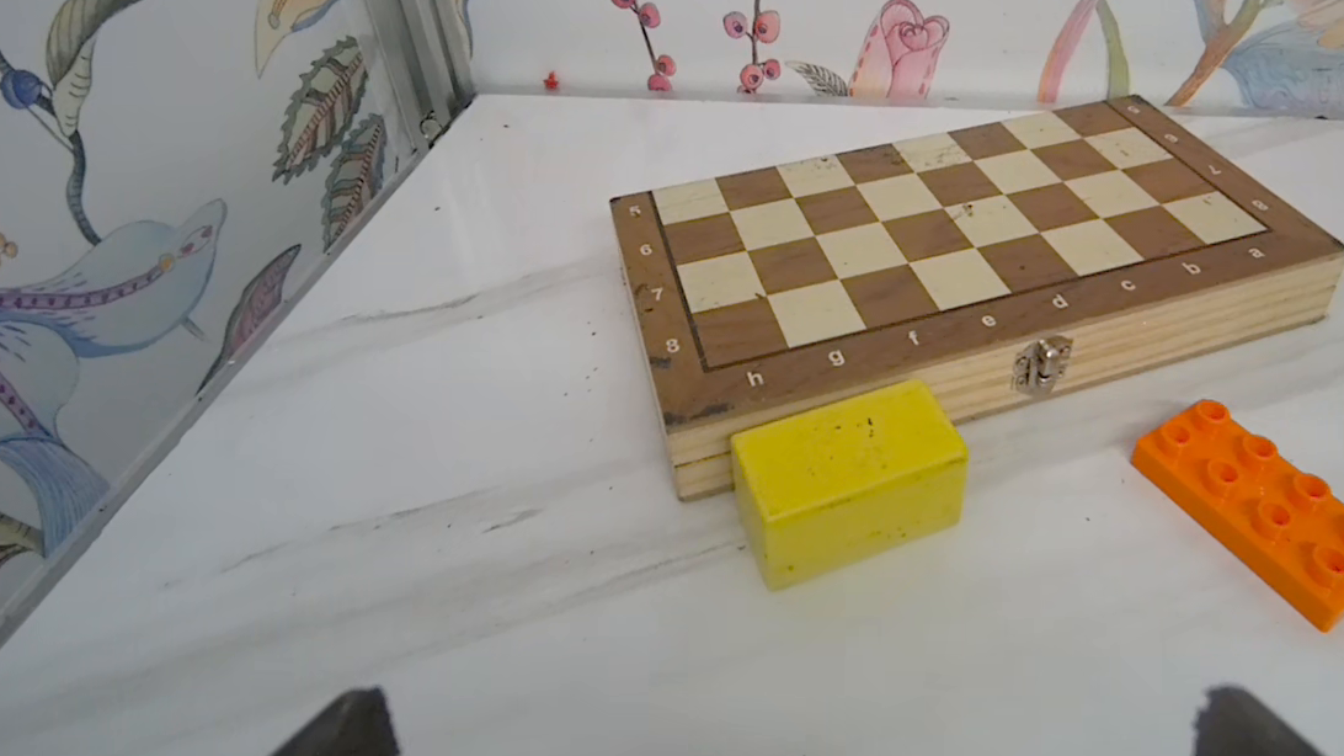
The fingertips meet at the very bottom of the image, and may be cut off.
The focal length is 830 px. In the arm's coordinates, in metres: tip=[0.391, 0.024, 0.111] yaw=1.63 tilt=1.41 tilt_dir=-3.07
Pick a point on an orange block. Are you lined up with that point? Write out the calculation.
Orange block: pixel (1318, 550)
Going straight down, the gripper lands: below the image
Error right in the image ≈ 0.135 m
Error up in the image ≈ 0.088 m
Image right, in the arm's axes = (cos(yaw), sin(yaw)) = (cos(1.63), sin(1.63)) = (-0.059, 0.998)
Image up, in the arm's axes = (-sin(yaw), cos(yaw)) = (-0.998, -0.059)
Move = error right × image right + error up × image up = 0.135 × (-0.059, 0.998) + 0.088 × (-0.998, -0.059) = (-0.096, 0.130) m
Target = tip + move = (0.391, 0.024) + (-0.096, 0.130) = (0.295, 0.154) m
Length of the move = √((-0.096)² + 0.130²) = 0.162 m
Lined up (within 0.02 m)? 0.162 ≥ 0.02, so no
